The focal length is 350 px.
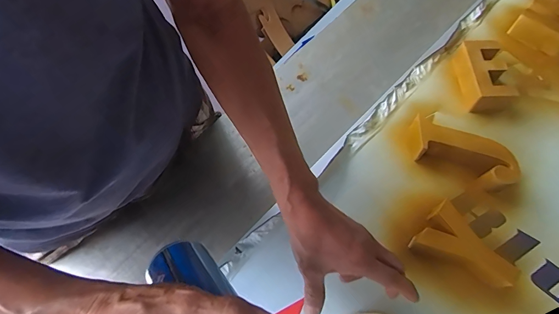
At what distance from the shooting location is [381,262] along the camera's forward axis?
0.365 metres

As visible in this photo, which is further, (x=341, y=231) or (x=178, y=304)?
(x=341, y=231)

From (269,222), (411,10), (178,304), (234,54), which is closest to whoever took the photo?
(178,304)

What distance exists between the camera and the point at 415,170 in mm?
507

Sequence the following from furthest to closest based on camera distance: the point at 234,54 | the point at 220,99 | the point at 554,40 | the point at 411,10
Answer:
1. the point at 411,10
2. the point at 554,40
3. the point at 220,99
4. the point at 234,54

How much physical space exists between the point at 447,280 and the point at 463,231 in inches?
2.94

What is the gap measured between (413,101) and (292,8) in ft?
3.710

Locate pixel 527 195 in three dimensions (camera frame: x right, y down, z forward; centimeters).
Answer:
(35.8, 5.5, 50.1)

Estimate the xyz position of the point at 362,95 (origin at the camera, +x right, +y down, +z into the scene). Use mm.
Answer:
(140, -103, 585)

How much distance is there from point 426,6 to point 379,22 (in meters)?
0.095

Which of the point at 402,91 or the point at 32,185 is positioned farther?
the point at 402,91

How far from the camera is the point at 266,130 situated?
1.191 ft

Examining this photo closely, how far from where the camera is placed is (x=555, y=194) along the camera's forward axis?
48.8cm

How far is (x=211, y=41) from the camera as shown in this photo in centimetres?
34.9

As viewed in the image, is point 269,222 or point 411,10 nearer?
point 269,222

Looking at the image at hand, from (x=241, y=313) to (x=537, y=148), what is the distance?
0.501 meters

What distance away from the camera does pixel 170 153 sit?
0.433 metres

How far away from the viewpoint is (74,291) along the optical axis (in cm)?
26.1

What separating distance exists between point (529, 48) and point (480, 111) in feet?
0.520

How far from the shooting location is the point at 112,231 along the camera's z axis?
1.679 feet

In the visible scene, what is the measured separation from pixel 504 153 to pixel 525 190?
0.085 meters

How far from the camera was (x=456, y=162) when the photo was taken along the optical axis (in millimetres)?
493

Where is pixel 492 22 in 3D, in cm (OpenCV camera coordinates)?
(38.8, -24.5, 63.2)
